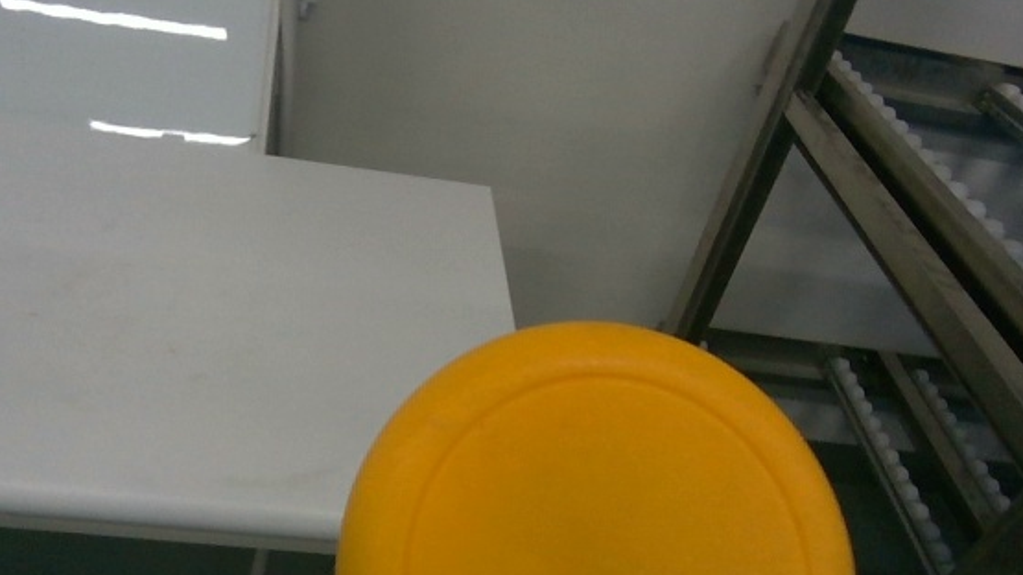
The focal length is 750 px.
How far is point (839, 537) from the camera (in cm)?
6.6
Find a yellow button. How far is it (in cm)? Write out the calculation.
Location: (594, 550)
Endpoints: (341, 541), (846, 541)
Size in pixels = 846 - 341 = 505 px
Physical size ≈ 4.5 cm
Depth = focal length * physical size / size in pixels = 750 * 4.5 / 505 = 6.7 cm
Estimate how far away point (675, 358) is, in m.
0.07
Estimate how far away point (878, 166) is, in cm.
85.5
